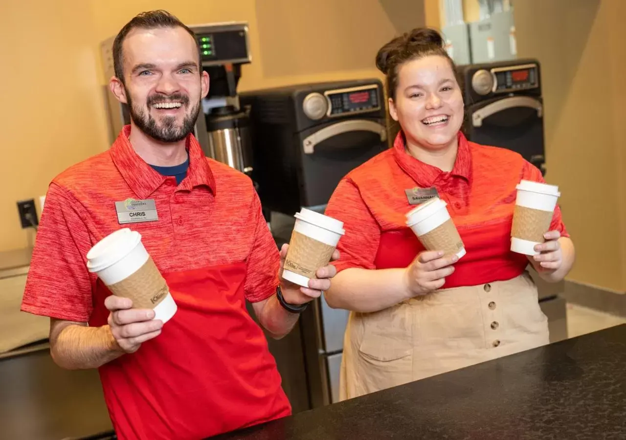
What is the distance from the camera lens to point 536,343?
181cm

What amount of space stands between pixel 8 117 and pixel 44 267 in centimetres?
169

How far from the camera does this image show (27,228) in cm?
292

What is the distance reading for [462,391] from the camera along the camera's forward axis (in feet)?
4.01

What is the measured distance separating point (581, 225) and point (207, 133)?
8.19ft

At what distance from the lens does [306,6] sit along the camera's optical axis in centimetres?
354

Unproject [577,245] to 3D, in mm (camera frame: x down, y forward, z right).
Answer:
(150, 4324, 1575)

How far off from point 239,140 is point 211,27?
1.46 ft

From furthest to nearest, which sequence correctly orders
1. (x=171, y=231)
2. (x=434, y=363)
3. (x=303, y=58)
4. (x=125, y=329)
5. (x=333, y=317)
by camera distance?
(x=303, y=58) > (x=333, y=317) > (x=434, y=363) > (x=171, y=231) > (x=125, y=329)

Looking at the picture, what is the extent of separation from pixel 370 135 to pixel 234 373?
1.54m

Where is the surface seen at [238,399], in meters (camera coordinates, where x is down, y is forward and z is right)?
(0.37, 1.51, -0.16)

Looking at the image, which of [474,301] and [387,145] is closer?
[474,301]

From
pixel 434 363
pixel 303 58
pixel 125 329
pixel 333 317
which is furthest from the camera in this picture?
pixel 303 58

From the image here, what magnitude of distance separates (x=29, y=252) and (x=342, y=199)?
1.54m

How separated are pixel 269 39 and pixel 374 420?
263 centimetres

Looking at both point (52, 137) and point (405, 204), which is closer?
point (405, 204)

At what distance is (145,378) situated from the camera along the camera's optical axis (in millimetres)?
1461

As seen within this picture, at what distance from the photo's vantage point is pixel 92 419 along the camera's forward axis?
246cm

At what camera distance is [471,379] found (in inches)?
49.8

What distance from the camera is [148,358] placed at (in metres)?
1.46

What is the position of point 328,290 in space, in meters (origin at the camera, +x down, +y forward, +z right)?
(0.18, 1.82, 0.04)

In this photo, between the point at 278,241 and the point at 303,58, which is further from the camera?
the point at 303,58

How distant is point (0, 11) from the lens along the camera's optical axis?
2838mm
